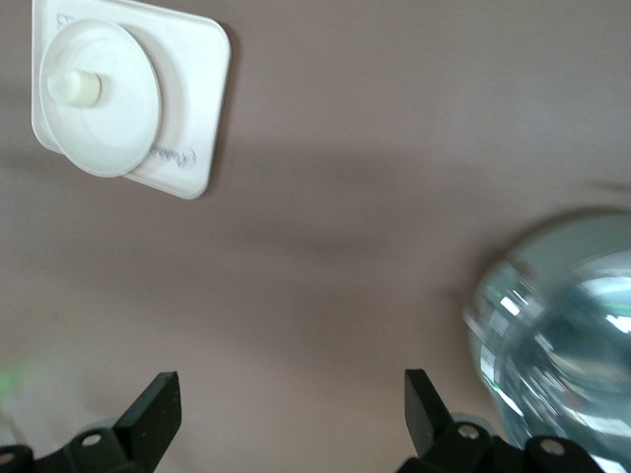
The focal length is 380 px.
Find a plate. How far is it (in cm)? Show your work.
Pixel: (119, 123)
Endpoints: (100, 20), (100, 175)
Apparent size = 175 − 20 = 155 px
True size ≈ 20.2 cm
Depth = focal length × true size ÷ apparent size = 380 × 20.2 ÷ 155 = 49.5 cm
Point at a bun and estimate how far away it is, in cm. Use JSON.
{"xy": [73, 88], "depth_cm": 48.7}
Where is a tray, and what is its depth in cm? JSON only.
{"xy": [200, 108], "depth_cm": 48.0}
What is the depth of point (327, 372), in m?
0.519
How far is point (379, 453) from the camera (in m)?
0.523
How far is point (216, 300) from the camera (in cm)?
54.9
